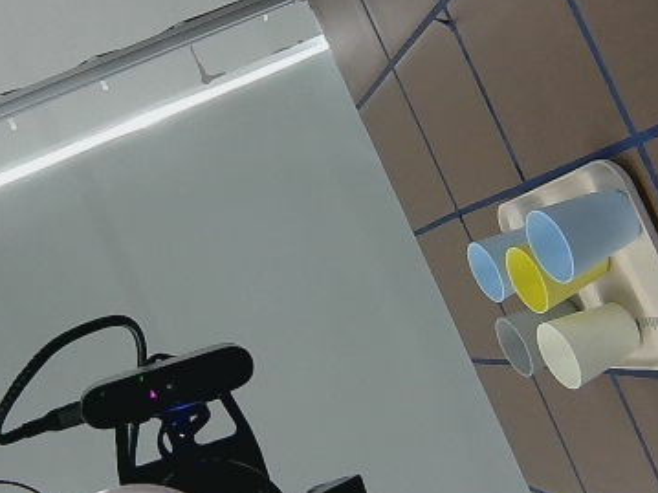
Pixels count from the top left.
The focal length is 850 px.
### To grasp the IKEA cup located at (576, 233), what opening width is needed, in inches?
Roughly 2.6 in.

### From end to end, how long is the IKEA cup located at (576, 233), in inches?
I'd say 4.0 in.

